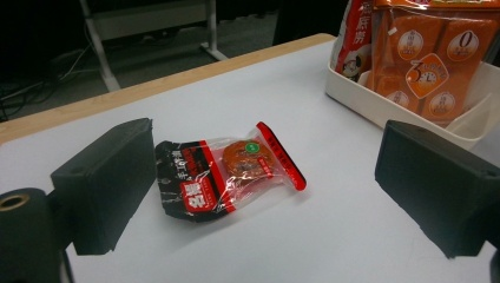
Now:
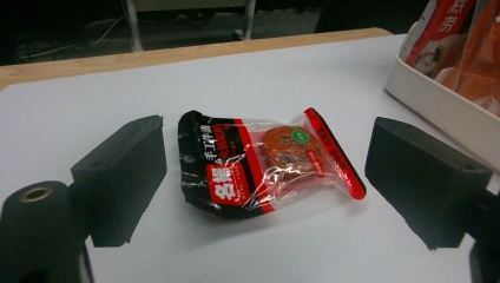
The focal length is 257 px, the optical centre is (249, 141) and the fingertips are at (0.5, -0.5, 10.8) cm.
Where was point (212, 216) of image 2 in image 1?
[188, 222]
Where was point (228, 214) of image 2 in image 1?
[200, 218]
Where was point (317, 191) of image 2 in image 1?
[269, 189]
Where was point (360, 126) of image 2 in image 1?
[305, 129]
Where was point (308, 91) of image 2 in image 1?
[261, 104]
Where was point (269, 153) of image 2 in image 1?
[228, 166]
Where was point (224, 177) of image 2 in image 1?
[195, 191]
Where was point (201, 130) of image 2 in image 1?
[172, 155]
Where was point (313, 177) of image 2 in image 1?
[264, 179]
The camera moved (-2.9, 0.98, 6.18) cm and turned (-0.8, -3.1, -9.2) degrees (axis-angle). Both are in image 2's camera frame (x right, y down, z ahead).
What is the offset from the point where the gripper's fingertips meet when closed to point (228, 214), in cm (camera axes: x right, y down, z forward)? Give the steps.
In image 1: (200, 218)
Lens distortion: small
With the camera's turn undone = (200, 218) rotated by (0.8, 3.1, 9.2) degrees = (203, 206)
Shift in x = 203 - 228 = -25 px
Pixels from centre = 203 - 249 = -46 px
Depth = (focal length * move right - pixels from centre * move ahead) / shift = (257 * (-2.9) - (-46) * 6.18) / (-25) = (-745.3 - (-284.28)) / (-25) = -461.02 / (-25) = 18.4 cm
Right of the camera = (x - centre x) * depth / focal length = (228 - 249) * 18.4 / 257 = -1.5 cm
Down from the camera = (y - centre y) * depth / focal length = (214 - 141) * 18.4 / 257 = 5.2 cm
Offset = (right, down, depth) - fingertips = (-1.5, 5.2, 18.4) - (0.5, -0.5, 10.8) = (-2.0, 5.7, 7.6) cm
Between the fingers? no
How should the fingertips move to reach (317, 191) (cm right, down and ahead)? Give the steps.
In image 1: (269, 189)
Lens distortion: small
With the camera's turn undone = (269, 189) rotated by (0.8, 3.1, 9.2) degrees = (275, 189)
Shift in x = 275 - 317 = -42 px
Pixels from centre = 275 - 249 = 26 px
Depth = (focal length * move right - pixels from centre * move ahead) / shift = (257 * (-2.9) - 26 * 6.18) / (-42) = (-745.3 - 160.68) / (-42) = -905.98 / (-42) = 21.6 cm
Right of the camera = (x - centre x) * depth / focal length = (317 - 249) * 21.6 / 257 = 5.7 cm
Down from the camera = (y - centre y) * depth / focal length = (191 - 141) * 21.6 / 257 = 4.2 cm
Offset = (right, down, depth) - fingertips = (5.7, 4.2, 21.6) - (0.5, -0.5, 10.8) = (5.2, 4.7, 10.8) cm
Between the fingers? no
